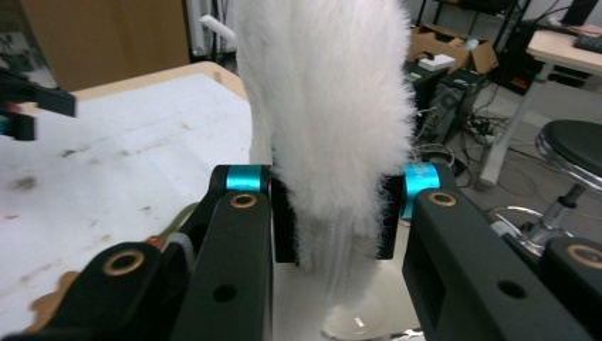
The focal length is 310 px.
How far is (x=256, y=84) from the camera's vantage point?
3.91 inches

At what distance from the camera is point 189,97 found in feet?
1.861

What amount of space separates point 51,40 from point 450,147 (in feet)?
6.705

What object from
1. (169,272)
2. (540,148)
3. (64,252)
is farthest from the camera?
(540,148)

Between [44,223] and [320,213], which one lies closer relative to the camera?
[320,213]

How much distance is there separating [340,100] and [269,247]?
0.043 metres

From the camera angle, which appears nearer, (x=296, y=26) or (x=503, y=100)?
(x=296, y=26)

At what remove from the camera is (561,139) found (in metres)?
0.808

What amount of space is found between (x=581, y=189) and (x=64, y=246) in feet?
3.907

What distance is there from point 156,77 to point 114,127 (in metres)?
0.190

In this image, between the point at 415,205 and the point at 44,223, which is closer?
the point at 415,205

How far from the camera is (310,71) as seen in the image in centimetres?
8.2

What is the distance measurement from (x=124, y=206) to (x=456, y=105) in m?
1.614

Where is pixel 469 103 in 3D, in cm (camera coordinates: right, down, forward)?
(89.6, -35.6, 163.3)

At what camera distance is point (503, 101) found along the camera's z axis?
2204 millimetres

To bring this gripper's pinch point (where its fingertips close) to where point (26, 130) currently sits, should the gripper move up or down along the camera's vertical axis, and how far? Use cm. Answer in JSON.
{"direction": "up", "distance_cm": 4.2}

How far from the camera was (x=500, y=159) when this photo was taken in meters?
1.538

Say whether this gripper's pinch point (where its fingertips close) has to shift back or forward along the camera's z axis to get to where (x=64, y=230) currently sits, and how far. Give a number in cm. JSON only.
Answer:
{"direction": "forward", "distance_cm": 21.2}

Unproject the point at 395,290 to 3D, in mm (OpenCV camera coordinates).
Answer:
(87, 111, 284)

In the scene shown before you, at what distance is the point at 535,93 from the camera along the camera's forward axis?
1396 mm

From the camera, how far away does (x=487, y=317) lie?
46mm

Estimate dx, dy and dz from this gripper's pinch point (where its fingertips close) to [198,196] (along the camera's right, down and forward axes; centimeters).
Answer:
(-13.4, 2.6, 26.6)

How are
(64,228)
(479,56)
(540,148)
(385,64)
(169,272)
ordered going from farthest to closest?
(479,56)
(540,148)
(64,228)
(385,64)
(169,272)

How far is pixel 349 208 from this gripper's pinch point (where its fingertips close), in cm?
2.7

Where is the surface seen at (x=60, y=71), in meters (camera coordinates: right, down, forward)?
(-1.147, -0.469, 1.461)

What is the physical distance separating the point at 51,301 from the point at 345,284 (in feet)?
0.953

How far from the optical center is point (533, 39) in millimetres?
1136
